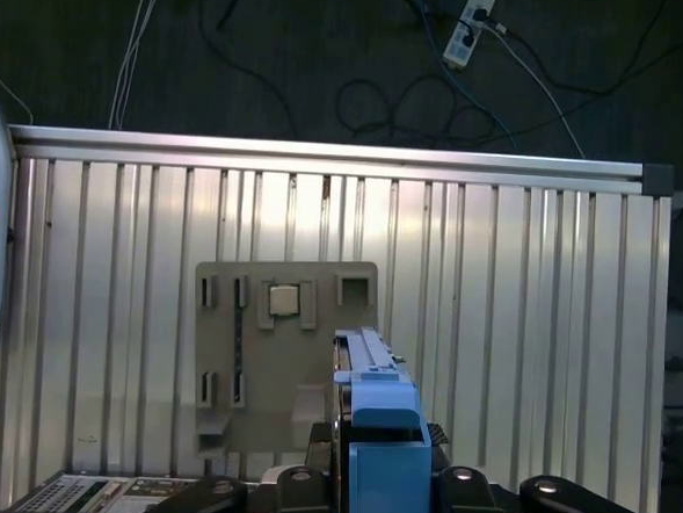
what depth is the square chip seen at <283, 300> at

about 51.7 cm

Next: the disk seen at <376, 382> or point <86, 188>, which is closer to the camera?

the disk seen at <376, 382>

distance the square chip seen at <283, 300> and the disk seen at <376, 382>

about 39.1 cm

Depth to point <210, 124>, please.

about 137.9 cm

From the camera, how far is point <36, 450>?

about 51.8 cm

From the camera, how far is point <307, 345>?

about 52.4 cm

